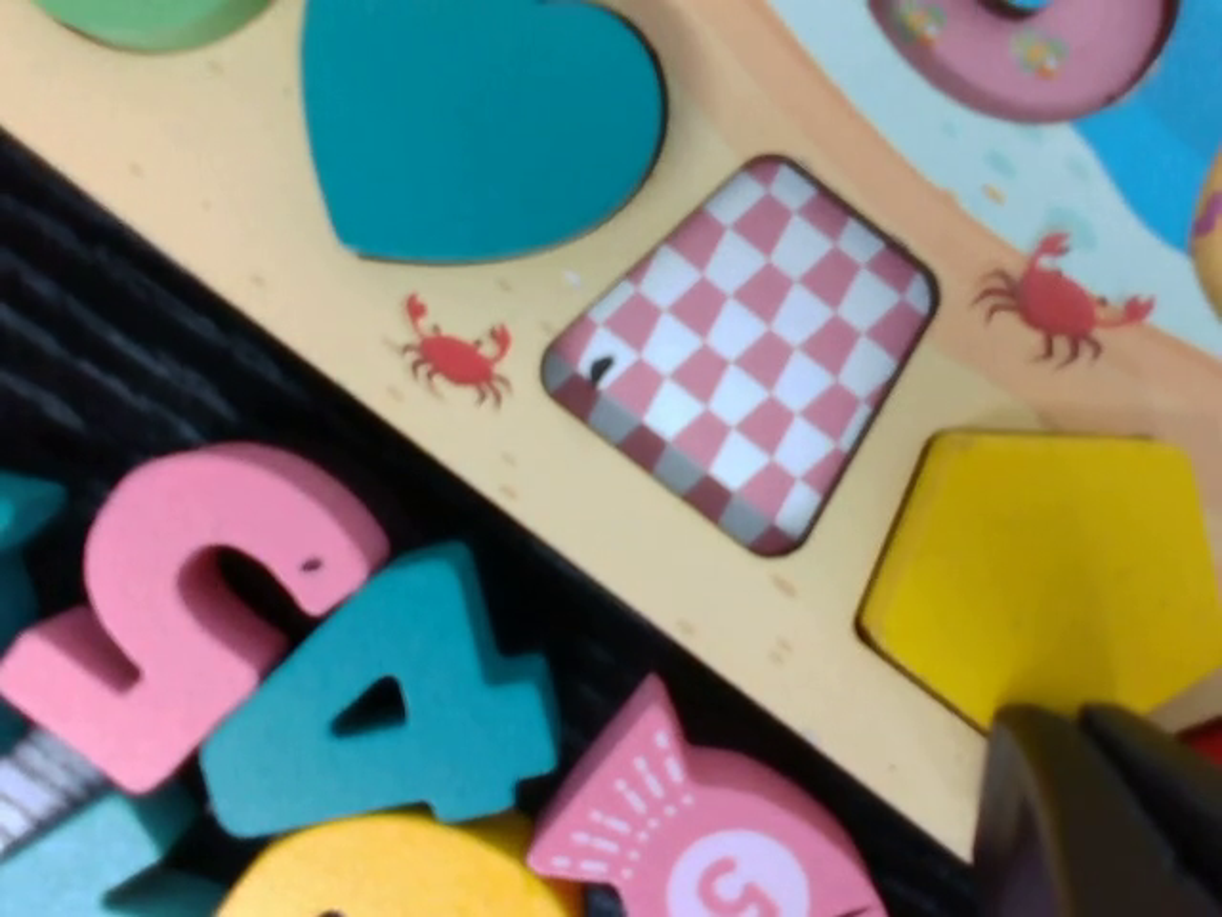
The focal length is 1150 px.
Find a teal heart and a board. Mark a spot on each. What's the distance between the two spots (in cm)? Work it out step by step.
Teal heart: pixel (468, 115), depth ≈ 11.5 cm
Board: pixel (230, 249), depth ≈ 12.3 cm
Offset in the image plane ≈ 2.9 cm
Depth offset = 12.3 − 11.5 = 0.8 cm
Distance = √(offset in the image plane² + depth offset²) = √(2.9² + 0.8²) = 3.0 cm
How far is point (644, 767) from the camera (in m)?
0.125
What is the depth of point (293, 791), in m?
0.126
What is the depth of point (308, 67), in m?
0.116
